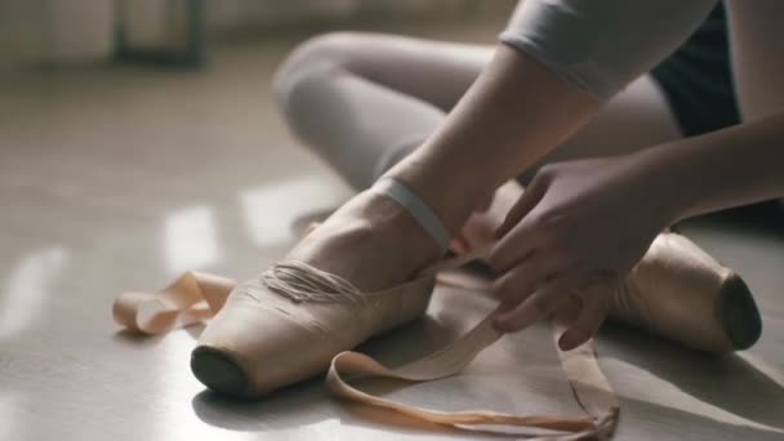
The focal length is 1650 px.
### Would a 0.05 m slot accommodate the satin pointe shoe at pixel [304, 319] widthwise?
No

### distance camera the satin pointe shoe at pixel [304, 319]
About 109.1 cm

